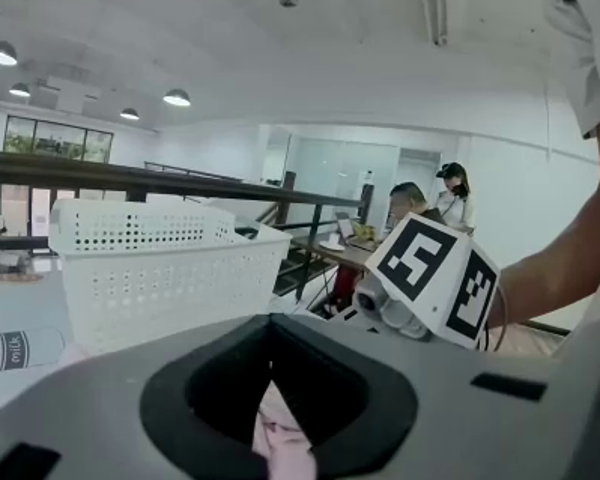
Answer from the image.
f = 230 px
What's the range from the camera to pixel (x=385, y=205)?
482.6 cm
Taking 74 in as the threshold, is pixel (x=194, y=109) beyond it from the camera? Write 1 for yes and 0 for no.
1
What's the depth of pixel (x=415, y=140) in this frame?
422.9 cm
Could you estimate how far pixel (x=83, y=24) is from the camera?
178.4 cm
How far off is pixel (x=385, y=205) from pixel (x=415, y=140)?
148.5 cm
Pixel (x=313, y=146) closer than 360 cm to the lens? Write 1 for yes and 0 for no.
0
